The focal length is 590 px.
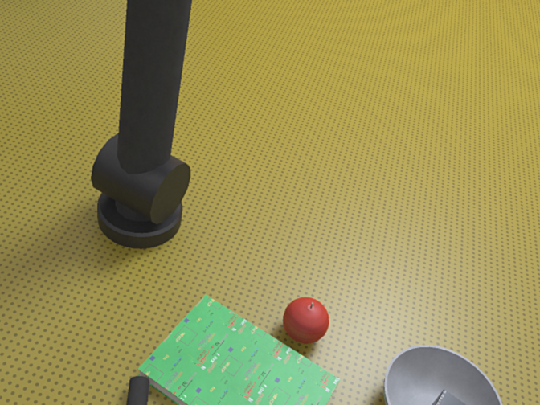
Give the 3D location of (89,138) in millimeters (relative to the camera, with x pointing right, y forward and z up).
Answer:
(-326, 1049, 115)

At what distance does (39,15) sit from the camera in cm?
131.7

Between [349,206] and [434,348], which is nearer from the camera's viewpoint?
[434,348]

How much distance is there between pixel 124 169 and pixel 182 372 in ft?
0.956

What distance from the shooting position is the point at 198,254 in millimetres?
905

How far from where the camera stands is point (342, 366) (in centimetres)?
81.2

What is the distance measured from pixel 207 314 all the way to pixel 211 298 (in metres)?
0.028

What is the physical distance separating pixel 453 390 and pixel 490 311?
0.181 m

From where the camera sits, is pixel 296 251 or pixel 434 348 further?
pixel 296 251

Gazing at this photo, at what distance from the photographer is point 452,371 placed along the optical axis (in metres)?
0.811

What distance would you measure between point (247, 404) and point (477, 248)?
52.0 cm

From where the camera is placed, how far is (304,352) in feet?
2.677

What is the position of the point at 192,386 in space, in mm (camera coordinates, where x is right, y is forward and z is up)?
(-97, 728, -229)

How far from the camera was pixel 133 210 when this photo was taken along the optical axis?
849mm

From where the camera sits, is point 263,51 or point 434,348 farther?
point 263,51

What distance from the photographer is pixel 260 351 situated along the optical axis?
783 mm

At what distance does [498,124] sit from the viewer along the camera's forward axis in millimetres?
1337
